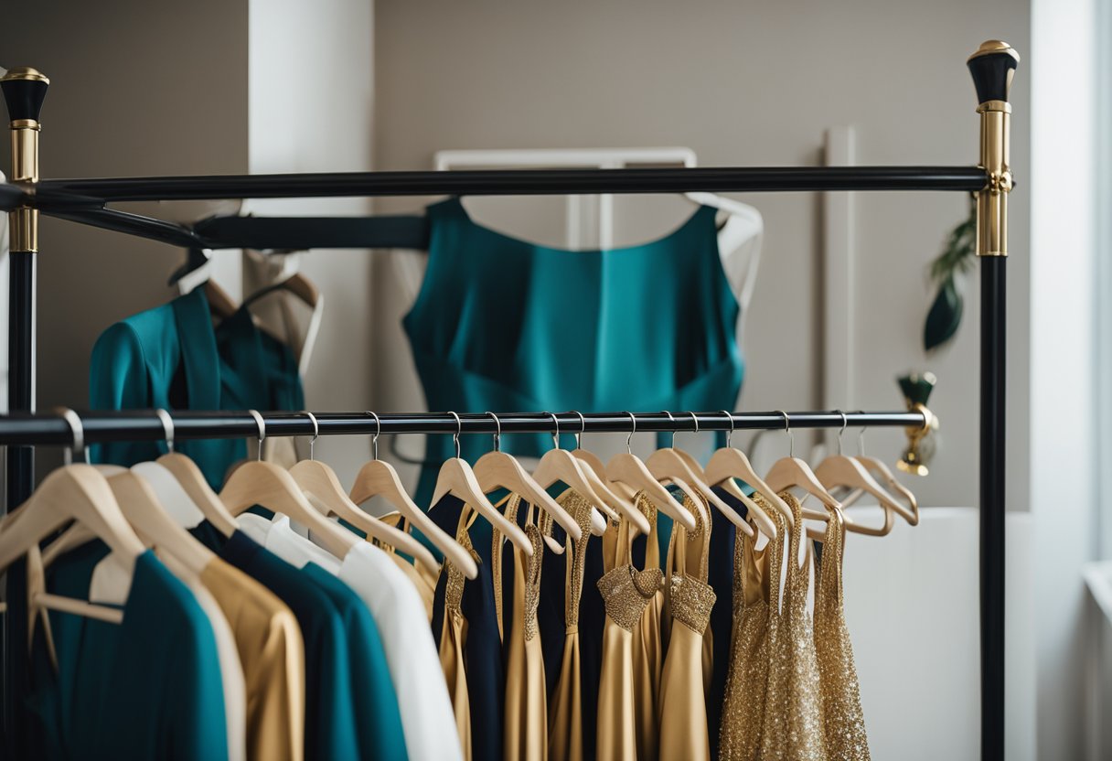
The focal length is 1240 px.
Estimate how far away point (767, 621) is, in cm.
138.5
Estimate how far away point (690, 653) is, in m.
1.353
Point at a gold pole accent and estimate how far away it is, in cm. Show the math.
Position in the image: (995, 165)
Endpoints: (993, 253), (998, 40)
Apparent size = √((998 - 993)² + (253 - 40)²) = 213 px
Real size ≈ 24.0 cm
Distance from the camera = focal length · real size / apparent size = 1240 · 24.0 / 213 = 139.7 cm
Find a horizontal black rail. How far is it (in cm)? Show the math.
Position in the image: (499, 186)
Endpoints: (39, 186), (979, 179)
Apparent size = √((979 - 39)² + (186 - 179)²) = 940 px
Real size ≈ 104.5 cm
Distance from the camera = focal length · real size / apparent size = 1240 · 104.5 / 940 = 137.9 cm
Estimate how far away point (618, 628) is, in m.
1.351
